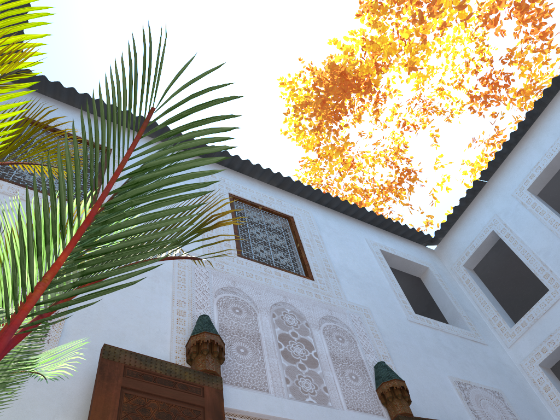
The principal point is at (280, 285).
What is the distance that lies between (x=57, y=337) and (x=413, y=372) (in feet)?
7.48

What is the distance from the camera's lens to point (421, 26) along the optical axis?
8.28 metres

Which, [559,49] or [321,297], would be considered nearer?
[321,297]

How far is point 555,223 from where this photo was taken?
166 inches

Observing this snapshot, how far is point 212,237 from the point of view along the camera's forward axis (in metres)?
1.29

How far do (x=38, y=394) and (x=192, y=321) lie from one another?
92 centimetres

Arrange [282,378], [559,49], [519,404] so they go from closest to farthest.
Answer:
[282,378] < [519,404] < [559,49]

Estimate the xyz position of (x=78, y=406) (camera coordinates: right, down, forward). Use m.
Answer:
(-0.81, 0.49, 1.93)

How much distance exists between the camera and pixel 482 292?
475 cm

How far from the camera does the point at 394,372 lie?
3.00m

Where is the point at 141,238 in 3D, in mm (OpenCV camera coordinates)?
(-261, -89, 906)

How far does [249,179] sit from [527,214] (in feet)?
8.71

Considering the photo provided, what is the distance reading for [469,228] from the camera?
516 centimetres

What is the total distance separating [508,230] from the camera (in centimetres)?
468

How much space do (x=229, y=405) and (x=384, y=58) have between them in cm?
756

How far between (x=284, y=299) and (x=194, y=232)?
6.79 feet

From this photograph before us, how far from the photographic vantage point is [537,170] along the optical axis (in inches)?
179

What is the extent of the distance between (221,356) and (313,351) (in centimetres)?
74

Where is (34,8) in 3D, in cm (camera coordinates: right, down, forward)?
(-59, -67, 115)

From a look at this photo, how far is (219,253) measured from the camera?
10.9 feet

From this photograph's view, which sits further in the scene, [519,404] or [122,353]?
[519,404]

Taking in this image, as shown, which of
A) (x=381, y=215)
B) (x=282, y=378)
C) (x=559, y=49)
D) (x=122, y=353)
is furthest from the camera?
(x=559, y=49)

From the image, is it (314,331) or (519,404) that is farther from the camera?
(519,404)
